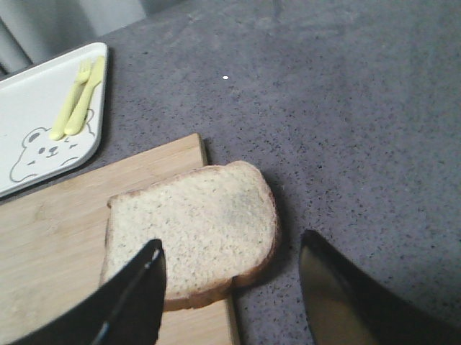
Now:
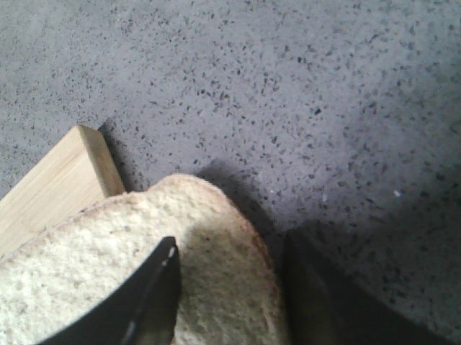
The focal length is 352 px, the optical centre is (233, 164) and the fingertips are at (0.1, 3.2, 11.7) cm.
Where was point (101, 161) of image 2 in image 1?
[203, 154]
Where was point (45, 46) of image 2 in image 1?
[180, 88]
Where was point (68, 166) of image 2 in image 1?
[186, 150]
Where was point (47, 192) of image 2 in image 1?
[169, 158]
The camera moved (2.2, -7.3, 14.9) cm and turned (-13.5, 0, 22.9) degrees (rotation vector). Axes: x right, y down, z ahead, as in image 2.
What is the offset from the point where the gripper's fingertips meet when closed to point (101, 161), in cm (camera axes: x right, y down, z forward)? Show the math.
Match in image 1: (203, 154)
Lens distortion: small
With the camera's turn undone = (203, 154) rotated by (13.5, 0, -22.9) degrees = (184, 84)
Shift in x = 184 - 101 = 83 px
Pixels from centre = 184 - 233 = -49 px
Depth = (focal length * move right - pixels from centre * move ahead) / shift = (352 * 2.2 - (-49) * 14.9) / 83 = (774.4 - (-730.1)) / 83 = 1504.5 / 83 = 18.1 cm
Right of the camera = (x - centre x) * depth / focal length = (101 - 233) * 18.1 / 352 = -6.8 cm
Down from the camera = (y - centre y) * depth / focal length = (161 - 164) * 18.1 / 352 = -0.2 cm
From the fingertips = (right, down, depth) - fingertips = (-6.8, -0.2, 18.1) - (0.1, 3.2, 11.7) = (-6.9, -3.4, 6.4) cm
Would the fingertips close on that exact spot? no
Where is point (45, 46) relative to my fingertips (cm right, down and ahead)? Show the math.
Match in image 1: (180, 88)
Lens distortion: small
With the camera's turn undone = (180, 88) rotated by (13.5, 0, -22.9) degrees = (132, 27)
Shift in x = 132 - 45 = 87 px
Pixels from centre = 132 - 233 = -101 px
Depth = (focal length * move right - pixels from centre * move ahead) / shift = (352 * 2.2 - (-101) * 14.9) / 87 = (774.4 - (-1504.9)) / 87 = 2279.3 / 87 = 26.2 cm
Right of the camera = (x - centre x) * depth / focal length = (45 - 233) * 26.2 / 352 = -14.0 cm
Down from the camera = (y - centre y) * depth / focal length = (46 - 164) * 26.2 / 352 = -8.8 cm
From the fingertips = (right, down, depth) - fingertips = (-14.0, -8.8, 26.2) - (0.1, 3.2, 11.7) = (-14.1, -12.0, 14.5) cm
Would the fingertips close on that exact spot? no
